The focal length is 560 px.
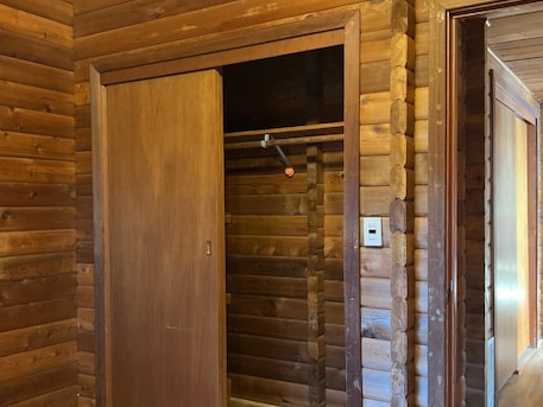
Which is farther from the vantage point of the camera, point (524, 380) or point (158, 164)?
point (524, 380)

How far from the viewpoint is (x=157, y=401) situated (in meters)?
3.01

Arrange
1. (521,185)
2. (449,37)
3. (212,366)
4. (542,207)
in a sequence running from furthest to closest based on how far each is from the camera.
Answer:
(542,207), (521,185), (212,366), (449,37)

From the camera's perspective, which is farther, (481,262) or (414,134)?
(481,262)

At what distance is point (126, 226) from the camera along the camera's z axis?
3109mm

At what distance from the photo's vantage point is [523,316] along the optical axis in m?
4.97

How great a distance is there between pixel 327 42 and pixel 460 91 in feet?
2.63

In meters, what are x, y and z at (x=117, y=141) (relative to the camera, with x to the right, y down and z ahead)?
(-0.87, -0.35, 3.14)

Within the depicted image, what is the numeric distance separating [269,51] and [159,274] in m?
1.29

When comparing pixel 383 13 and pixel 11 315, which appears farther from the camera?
pixel 11 315

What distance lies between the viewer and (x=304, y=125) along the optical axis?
3496 millimetres

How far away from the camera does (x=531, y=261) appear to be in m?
5.30

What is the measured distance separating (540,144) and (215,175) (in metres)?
4.06

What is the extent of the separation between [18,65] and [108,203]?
0.87 meters

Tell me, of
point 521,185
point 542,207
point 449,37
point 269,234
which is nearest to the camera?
point 449,37

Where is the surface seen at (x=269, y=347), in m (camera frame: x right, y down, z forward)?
(-0.02, 0.94, 3.66)

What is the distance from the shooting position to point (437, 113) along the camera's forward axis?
224cm

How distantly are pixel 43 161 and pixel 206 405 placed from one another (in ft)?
5.23

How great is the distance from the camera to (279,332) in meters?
3.62

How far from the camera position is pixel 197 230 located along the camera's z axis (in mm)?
2867

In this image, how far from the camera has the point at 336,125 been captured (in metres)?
2.94

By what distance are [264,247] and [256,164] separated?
55 cm

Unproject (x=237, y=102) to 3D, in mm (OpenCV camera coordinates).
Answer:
(-235, -684, 3819)
